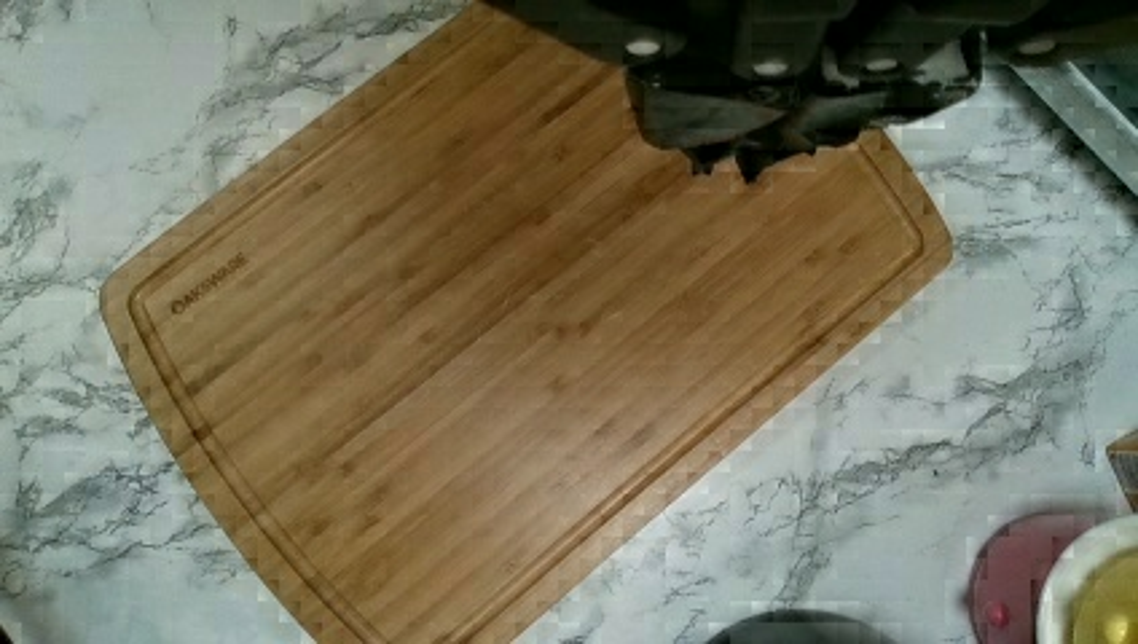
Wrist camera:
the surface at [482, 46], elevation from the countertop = 2 cm.
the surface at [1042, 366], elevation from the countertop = 0 cm.
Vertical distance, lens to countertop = 47 cm.
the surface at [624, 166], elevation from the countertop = 2 cm.
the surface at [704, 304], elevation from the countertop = 2 cm.
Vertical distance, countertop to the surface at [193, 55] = 0 cm.
